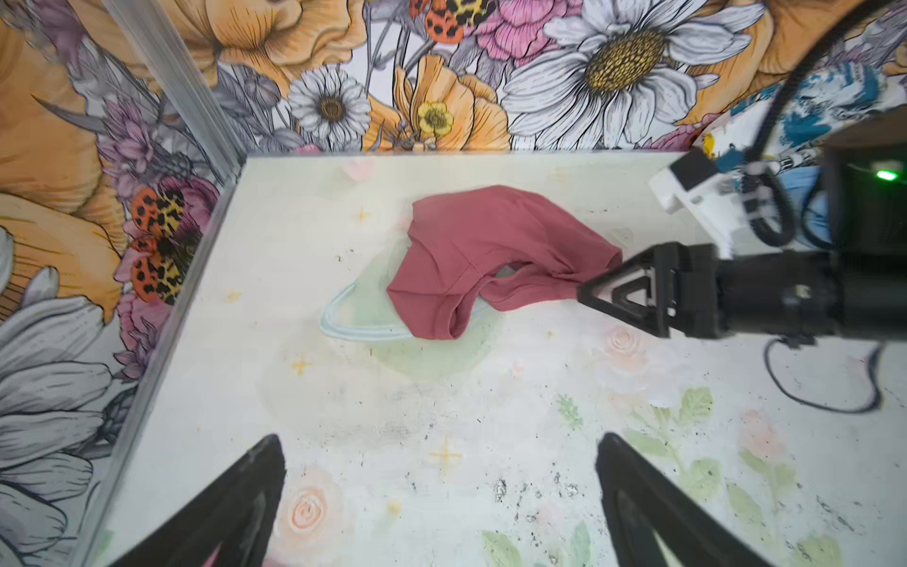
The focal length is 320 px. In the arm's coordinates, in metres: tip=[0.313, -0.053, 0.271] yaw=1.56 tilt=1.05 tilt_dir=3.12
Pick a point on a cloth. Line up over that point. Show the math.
Cloth: at (480, 231)
Spot straight below the gripper: (437, 488)
Error right in the image ~ 0.053 m
Error up in the image ~ 0.249 m
Image right, in the arm's axes = (cos(yaw), sin(yaw)) = (cos(1.56), sin(1.56)) = (0.011, 1.000)
Image up, in the arm's axes = (-sin(yaw), cos(yaw)) = (-1.000, 0.011)
Move = error right * image right + error up * image up = 0.053 * (0.011, 1.000) + 0.249 * (-1.000, 0.011) = (-0.248, 0.056) m
Goal = tip + move = (0.313, -0.053) + (-0.248, 0.056) = (0.065, 0.003) m
Distance to move = sqrt((-0.248)**2 + 0.056**2) = 0.254 m
Lined up before moving (within 0.02 m)? 0.254 >= 0.02, so no
